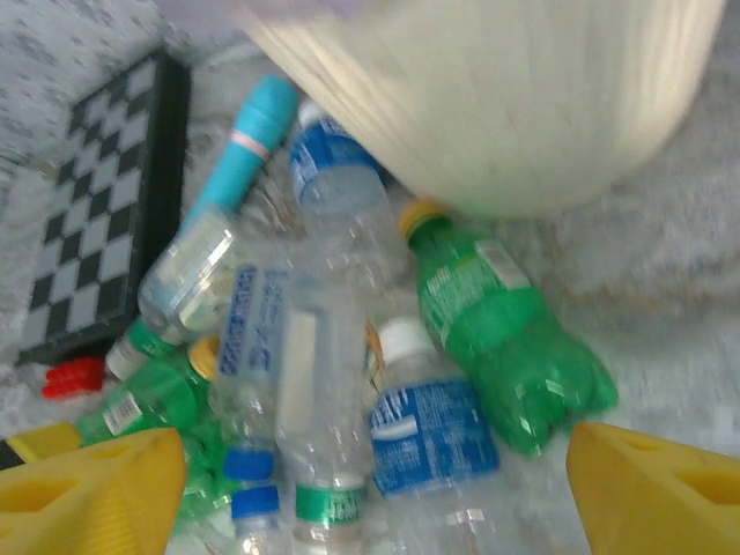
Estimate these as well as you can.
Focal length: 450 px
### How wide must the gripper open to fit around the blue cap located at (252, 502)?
1.6 cm, roughly.

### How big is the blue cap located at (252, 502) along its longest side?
Best guess, 2.8 cm.

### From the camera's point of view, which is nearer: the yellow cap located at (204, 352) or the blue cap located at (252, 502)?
The blue cap is closer.

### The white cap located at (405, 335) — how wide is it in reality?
My estimate is 2.8 cm.

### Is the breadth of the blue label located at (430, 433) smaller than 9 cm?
Yes

